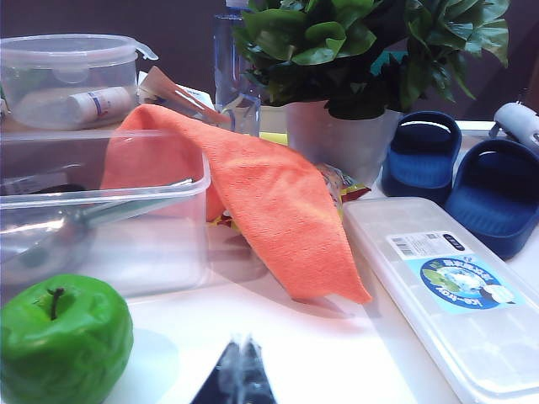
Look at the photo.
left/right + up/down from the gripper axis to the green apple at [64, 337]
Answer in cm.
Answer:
10.5 cm left, then 8.9 cm down
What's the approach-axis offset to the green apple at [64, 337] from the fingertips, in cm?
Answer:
7.3 cm
